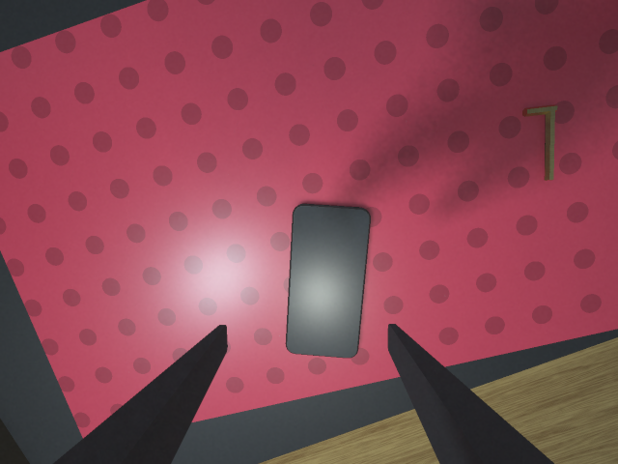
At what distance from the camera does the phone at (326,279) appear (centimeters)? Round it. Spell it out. Twenty-eight centimetres.
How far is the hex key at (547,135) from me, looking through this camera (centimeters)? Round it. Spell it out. Twenty-five centimetres.
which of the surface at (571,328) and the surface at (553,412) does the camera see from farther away The surface at (553,412).
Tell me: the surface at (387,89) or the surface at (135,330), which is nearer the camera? The surface at (387,89).
